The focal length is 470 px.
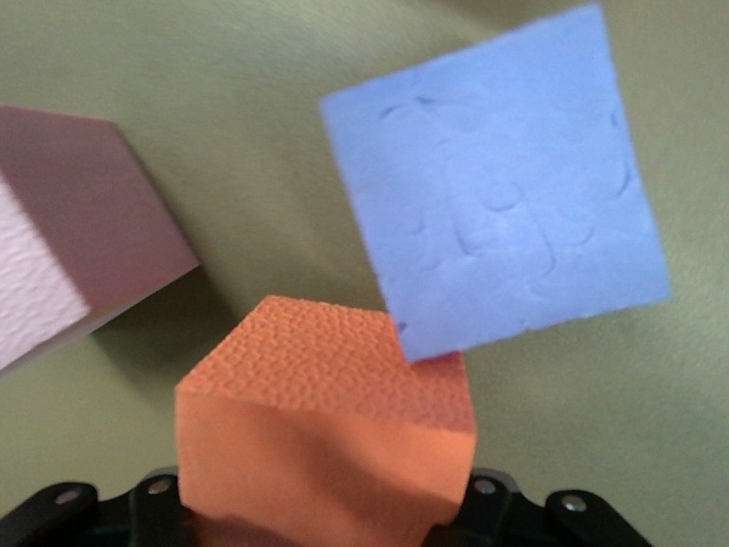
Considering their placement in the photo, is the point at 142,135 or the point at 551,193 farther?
the point at 142,135

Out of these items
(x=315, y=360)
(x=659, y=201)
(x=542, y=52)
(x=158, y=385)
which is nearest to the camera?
(x=542, y=52)

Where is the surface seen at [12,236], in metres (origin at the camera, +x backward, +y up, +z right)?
(-0.113, 0.009, -0.084)

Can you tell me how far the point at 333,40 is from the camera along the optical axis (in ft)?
0.499

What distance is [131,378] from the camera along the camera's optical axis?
0.621 ft

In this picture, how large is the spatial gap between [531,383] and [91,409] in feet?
0.578

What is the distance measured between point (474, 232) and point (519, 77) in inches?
1.21

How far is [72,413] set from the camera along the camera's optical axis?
0.646 ft

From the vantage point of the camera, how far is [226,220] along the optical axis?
0.557 feet

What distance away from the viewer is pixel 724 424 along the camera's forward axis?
0.528ft

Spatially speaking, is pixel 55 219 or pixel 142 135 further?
pixel 142 135

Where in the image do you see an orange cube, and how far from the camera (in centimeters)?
(331, 432), 9.2 centimeters

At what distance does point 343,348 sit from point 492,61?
0.071 metres

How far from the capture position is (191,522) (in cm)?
9.4

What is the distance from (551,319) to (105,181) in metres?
0.134

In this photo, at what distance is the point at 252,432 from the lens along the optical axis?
3.66 inches

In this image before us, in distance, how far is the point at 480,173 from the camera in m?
0.093

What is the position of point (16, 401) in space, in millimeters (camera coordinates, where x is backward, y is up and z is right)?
(-200, -54, -148)
